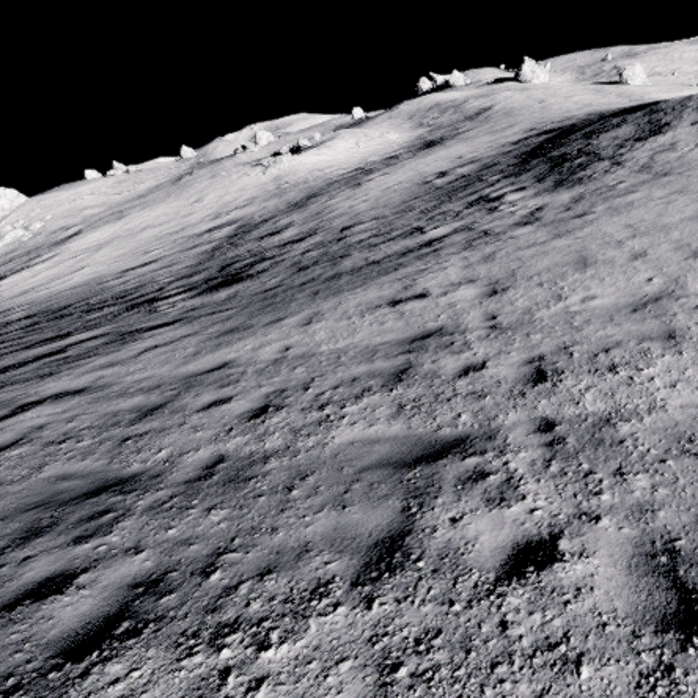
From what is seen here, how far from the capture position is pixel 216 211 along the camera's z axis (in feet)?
118

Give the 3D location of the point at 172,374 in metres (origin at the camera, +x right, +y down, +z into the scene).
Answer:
(-3.48, 0.55, 10.28)

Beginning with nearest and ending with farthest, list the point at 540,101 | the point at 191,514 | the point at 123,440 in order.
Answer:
1. the point at 191,514
2. the point at 123,440
3. the point at 540,101

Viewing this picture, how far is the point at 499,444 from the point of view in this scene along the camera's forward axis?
18.1 feet

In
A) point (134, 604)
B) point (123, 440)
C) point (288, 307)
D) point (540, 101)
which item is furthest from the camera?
point (540, 101)

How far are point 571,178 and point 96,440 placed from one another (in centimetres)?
1739

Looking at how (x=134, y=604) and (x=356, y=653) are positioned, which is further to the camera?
(x=134, y=604)

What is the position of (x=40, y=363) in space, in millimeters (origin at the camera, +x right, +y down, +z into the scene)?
(-7735, 435, 13292)

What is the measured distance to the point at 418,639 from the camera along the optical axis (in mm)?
3175

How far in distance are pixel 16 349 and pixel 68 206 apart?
3657 centimetres

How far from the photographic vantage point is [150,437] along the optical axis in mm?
7535

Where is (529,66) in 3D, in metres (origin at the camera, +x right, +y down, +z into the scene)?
(23.33, -35.94, 66.11)

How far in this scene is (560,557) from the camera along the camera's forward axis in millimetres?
3707

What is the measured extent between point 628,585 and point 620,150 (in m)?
20.5

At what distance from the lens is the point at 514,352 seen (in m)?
7.90

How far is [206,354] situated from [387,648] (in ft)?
28.5

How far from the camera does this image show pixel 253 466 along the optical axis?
241 inches

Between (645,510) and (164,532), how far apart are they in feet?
14.7

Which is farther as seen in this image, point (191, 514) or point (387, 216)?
point (387, 216)

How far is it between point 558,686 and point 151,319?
15.2 m

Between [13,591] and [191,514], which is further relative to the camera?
[191,514]

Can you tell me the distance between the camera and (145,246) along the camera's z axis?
1258 inches

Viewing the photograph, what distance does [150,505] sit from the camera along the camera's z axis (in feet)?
18.3
